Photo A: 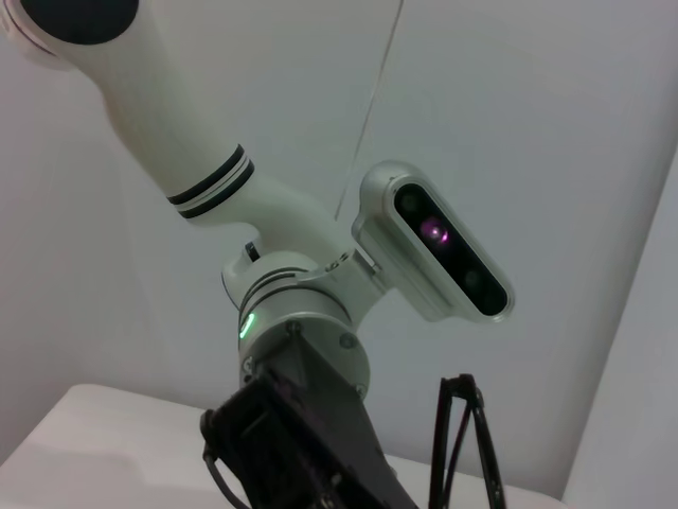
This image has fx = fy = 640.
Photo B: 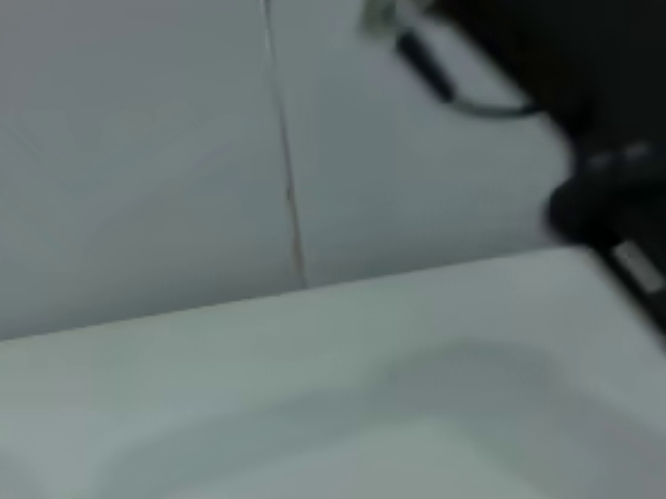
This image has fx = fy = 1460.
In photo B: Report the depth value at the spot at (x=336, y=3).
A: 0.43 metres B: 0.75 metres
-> B: 0.75 metres
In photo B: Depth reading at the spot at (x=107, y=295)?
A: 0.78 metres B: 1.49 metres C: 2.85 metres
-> A: 0.78 metres
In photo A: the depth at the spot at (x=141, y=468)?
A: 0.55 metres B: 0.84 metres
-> A: 0.55 metres
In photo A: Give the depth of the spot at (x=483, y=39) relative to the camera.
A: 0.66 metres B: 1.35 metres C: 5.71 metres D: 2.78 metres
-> A: 0.66 metres
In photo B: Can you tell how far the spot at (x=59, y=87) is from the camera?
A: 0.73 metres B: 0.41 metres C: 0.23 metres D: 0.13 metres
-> A: 0.73 metres
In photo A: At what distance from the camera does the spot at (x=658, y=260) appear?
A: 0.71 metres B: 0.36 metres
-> A: 0.71 metres
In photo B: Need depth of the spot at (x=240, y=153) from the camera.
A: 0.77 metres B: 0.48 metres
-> A: 0.77 metres
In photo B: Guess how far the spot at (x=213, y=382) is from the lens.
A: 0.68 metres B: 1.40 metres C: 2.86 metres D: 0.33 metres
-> A: 0.68 metres
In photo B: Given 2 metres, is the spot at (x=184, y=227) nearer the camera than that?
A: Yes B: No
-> A: Yes
